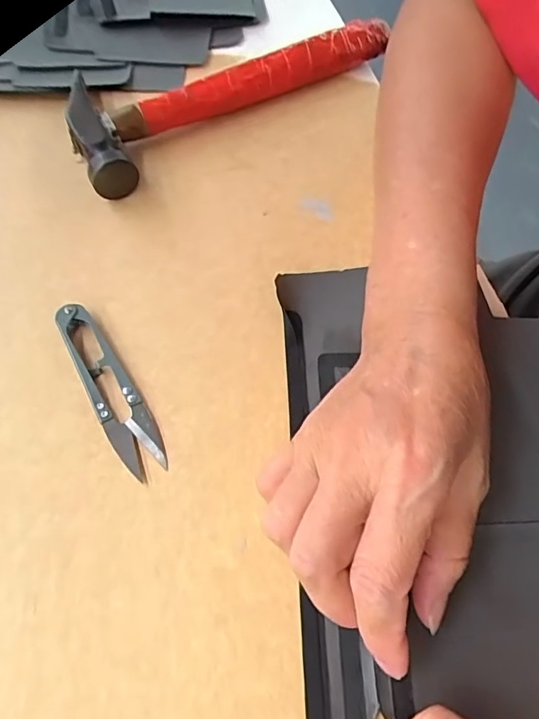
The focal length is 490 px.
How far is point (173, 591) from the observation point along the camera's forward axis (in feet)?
0.72

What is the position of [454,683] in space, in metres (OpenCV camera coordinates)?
(0.077, 0.136, 0.206)

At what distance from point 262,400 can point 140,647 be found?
0.406 ft

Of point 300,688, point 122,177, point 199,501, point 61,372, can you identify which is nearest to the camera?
point 300,688

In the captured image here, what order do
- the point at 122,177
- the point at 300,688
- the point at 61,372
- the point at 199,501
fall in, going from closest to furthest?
the point at 300,688 → the point at 199,501 → the point at 61,372 → the point at 122,177

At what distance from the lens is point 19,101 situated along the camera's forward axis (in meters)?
0.35

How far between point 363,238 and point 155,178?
0.14m

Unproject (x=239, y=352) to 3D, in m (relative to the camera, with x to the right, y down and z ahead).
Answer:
(-0.017, -0.004, 0.272)

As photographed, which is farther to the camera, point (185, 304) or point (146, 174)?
point (146, 174)

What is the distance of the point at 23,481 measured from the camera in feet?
0.78

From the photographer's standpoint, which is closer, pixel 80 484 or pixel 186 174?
pixel 80 484

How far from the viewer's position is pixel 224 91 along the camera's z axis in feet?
1.09

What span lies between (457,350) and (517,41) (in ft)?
0.56

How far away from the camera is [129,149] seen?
0.32 metres

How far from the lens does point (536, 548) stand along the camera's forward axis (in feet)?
0.75

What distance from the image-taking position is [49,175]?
32.5cm

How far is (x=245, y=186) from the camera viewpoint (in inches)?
12.80

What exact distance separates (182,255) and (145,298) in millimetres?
37

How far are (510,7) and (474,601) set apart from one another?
28.1 centimetres

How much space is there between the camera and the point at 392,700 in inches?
8.03

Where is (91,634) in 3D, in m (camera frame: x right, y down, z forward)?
(-0.077, 0.119, 0.213)

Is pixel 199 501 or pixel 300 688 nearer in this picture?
pixel 300 688

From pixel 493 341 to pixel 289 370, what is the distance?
4.65 inches
